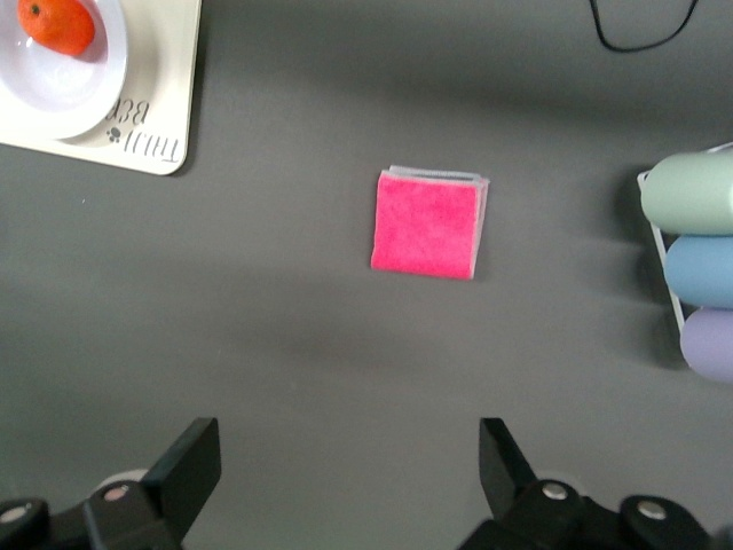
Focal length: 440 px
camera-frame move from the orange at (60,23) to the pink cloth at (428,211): 424 mm right, 216 mm down and 4 mm forward
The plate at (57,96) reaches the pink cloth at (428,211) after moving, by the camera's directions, 478 mm right, 161 mm down and 66 mm back.
